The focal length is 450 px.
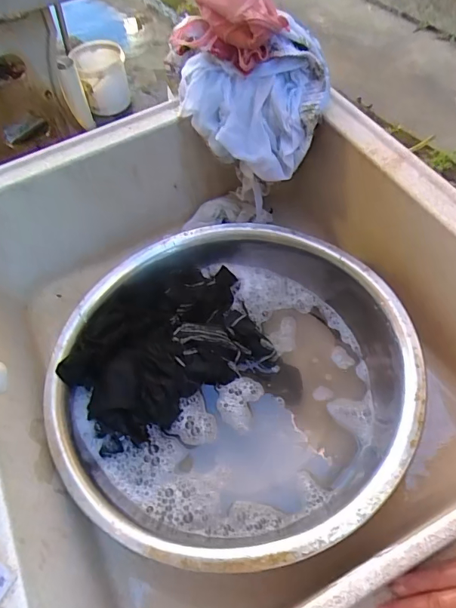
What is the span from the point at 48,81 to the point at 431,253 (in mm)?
1476

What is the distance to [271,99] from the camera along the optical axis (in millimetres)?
560

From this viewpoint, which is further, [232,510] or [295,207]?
[295,207]

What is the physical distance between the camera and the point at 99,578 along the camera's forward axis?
44.4 cm

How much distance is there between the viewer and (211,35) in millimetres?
550

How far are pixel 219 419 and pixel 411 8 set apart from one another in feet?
8.333

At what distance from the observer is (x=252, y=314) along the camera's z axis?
24.15 inches

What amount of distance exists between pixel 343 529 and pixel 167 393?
0.233m

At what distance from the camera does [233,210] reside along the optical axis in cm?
69.3

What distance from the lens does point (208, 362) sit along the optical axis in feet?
1.825

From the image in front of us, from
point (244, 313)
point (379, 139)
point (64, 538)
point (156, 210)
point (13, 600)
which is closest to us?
point (13, 600)

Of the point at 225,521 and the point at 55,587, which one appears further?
the point at 225,521

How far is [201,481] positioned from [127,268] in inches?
11.27

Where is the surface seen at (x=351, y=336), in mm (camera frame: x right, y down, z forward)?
(163, 42, 587)

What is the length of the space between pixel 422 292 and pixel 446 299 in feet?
0.113

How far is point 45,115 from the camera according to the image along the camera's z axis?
1591 millimetres

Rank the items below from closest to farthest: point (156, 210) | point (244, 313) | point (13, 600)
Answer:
point (13, 600)
point (244, 313)
point (156, 210)

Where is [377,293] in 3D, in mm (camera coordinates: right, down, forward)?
(178, -13, 532)

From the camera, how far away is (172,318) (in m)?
0.585

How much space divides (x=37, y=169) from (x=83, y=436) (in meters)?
0.336

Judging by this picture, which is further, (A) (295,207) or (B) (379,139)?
(A) (295,207)

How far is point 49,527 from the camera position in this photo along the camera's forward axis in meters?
0.402

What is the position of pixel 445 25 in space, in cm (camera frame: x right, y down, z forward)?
(106.1, -135.9, 217.0)
